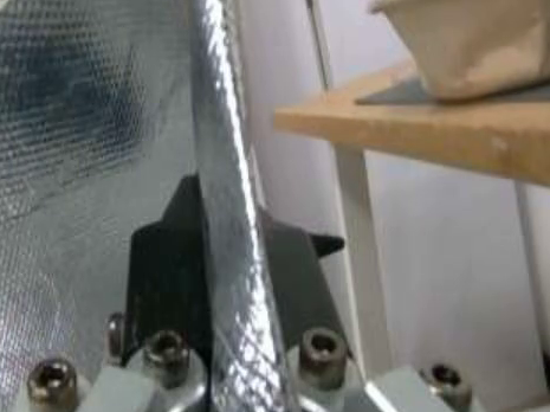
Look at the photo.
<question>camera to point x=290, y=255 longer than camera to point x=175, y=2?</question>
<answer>Nope.</answer>
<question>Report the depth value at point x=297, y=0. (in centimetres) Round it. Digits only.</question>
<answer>137</answer>
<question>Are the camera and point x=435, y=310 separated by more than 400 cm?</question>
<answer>Nope.</answer>
